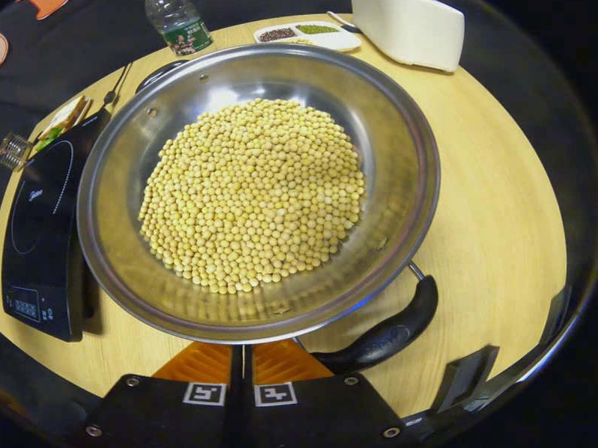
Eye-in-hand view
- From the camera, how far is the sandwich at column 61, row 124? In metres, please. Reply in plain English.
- The estimated depth of the sandwich at column 61, row 124 from the camera is 0.249 metres.
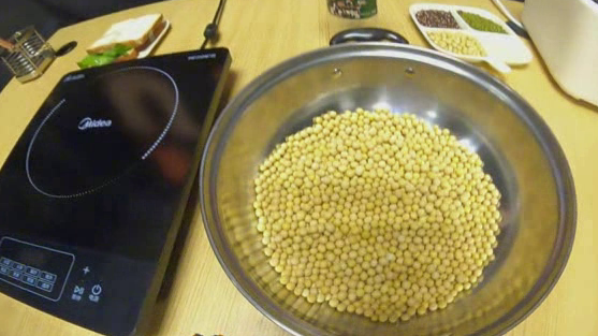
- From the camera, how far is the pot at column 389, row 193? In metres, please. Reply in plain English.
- The estimated depth of the pot at column 389, row 193 from the camera is 0.270 metres.
